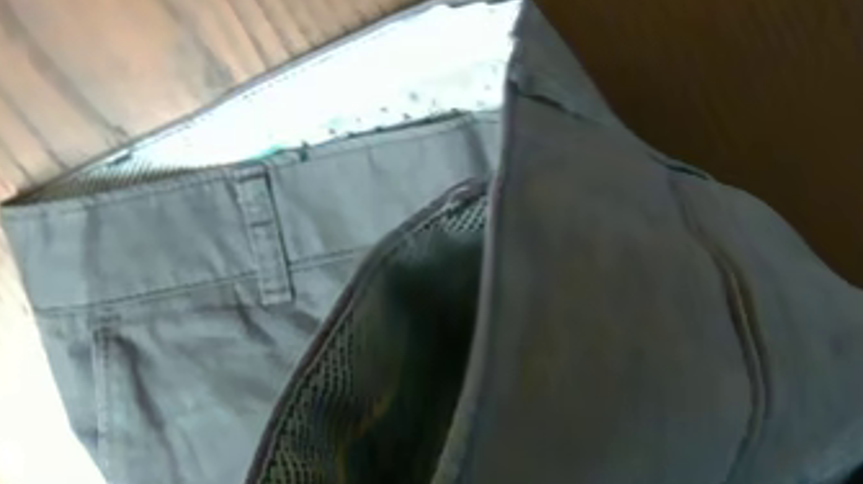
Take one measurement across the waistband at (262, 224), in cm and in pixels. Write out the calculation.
Real size ~ 4.7 cm
Opposite edges: (250, 164), (278, 302)
Apparent size = sqrt((278 - 250)**2 + (302 - 164)**2) = 141 px
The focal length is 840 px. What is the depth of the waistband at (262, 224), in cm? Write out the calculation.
Distance from the camera = focal length * real size / apparent size = 840 * 4.7 / 141 = 28.0 cm
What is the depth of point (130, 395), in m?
0.30
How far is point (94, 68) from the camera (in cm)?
28.1
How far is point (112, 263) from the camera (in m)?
0.29
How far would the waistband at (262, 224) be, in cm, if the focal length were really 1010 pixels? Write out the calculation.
Distance from the camera = focal length * real size / apparent size = 1010 * 4.7 / 141 = 33.7 cm
